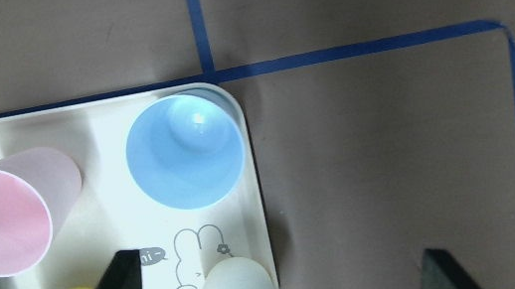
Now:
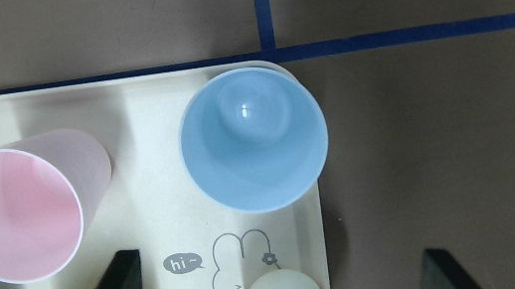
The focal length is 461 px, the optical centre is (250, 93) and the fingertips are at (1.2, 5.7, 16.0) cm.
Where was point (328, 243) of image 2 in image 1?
[272, 234]
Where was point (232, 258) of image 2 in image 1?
[191, 250]
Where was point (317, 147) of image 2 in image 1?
[240, 157]
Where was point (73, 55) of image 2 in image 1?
[42, 84]
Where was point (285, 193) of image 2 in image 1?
[216, 193]
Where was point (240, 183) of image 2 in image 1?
[183, 187]
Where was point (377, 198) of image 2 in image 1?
[312, 193]
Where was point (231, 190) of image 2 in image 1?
[176, 193]
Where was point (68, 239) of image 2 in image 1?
[42, 240]
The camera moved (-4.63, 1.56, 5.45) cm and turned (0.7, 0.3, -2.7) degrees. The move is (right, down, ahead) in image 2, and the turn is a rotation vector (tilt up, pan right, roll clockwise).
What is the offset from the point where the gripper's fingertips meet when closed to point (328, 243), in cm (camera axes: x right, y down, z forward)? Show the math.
In image 1: (272, 234)
Lens distortion: small
Corrected for the turn = (272, 234) rotated by (-0.7, -0.3, 2.7) degrees = (263, 241)
Parallax in x = 263 - 328 = -65 px
Pixels from centre = 263 - 250 = 13 px
Depth = (focal length * move right - pixels from centre * move ahead) / parallax = (461 * (-4.63) - 13 * 5.45) / (-65) = (-2134.43 - 70.85) / (-65) = -2205.28 / (-65) = 33.9 cm
Right of the camera = (x - centre x) * depth / focal length = (328 - 250) * 33.9 / 461 = 5.7 cm
Down from the camera = (y - centre y) * depth / focal length = (243 - 93) * 33.9 / 461 = 11.0 cm
Offset = (right, down, depth) - fingertips = (5.7, 11.0, 33.9) - (1.2, 5.7, 16.0) = (4.5, 5.3, 17.9) cm
Between the fingers? no
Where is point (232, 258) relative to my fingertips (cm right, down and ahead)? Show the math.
In image 1: (191, 250)
Lens distortion: small
Corrected for the turn = (191, 250) rotated by (-0.7, -0.3, 2.7) degrees = (181, 253)
Parallax in x = 181 - 232 = -51 px
Pixels from centre = 181 - 250 = -69 px
Depth = (focal length * move right - pixels from centre * move ahead) / parallax = (461 * (-4.63) - (-69) * 5.45) / (-51) = (-2134.43 - (-376.05)) / (-51) = -1758.38 / (-51) = 34.5 cm
Right of the camera = (x - centre x) * depth / focal length = (232 - 250) * 34.5 / 461 = -1.3 cm
Down from the camera = (y - centre y) * depth / focal length = (258 - 93) * 34.5 / 461 = 12.3 cm
Offset = (right, down, depth) - fingertips = (-1.3, 12.3, 34.5) - (1.2, 5.7, 16.0) = (-2.5, 6.6, 18.5) cm
Between the fingers? no
